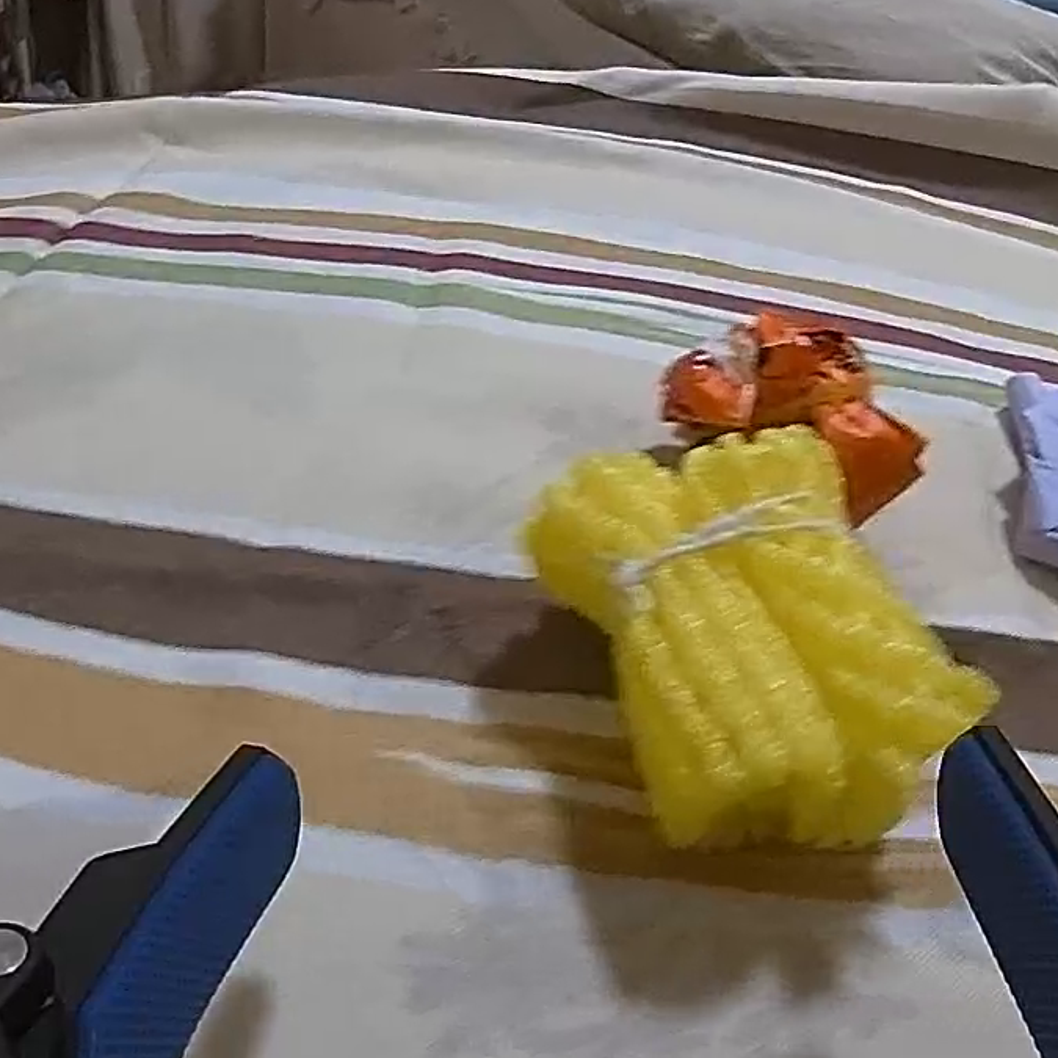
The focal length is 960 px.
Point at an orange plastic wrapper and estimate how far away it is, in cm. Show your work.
Location: (789, 370)
Endpoints: (699, 351), (918, 462)
Apparent size = √((918 − 699)² + (462 − 351)²) = 246 px
True size ≈ 5.4 cm
Distance = focal length × true size / apparent size = 960 × 5.4 / 246 = 21.1 cm
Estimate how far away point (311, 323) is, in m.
0.247
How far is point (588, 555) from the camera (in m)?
0.151
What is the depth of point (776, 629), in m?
0.137
